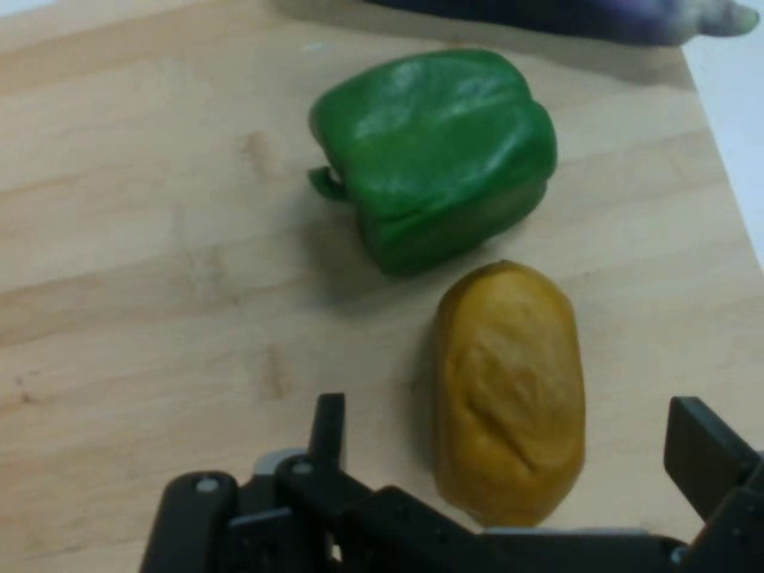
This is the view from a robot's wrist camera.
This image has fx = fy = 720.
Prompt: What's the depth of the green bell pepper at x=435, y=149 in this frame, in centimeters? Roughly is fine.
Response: 25

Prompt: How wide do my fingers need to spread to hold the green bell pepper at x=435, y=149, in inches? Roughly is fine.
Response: 3

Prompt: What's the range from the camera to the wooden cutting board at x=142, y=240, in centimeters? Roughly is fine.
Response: 32

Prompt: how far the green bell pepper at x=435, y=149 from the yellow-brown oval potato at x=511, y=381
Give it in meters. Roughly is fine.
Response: 0.08

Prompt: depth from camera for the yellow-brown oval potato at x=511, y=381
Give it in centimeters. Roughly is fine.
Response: 23

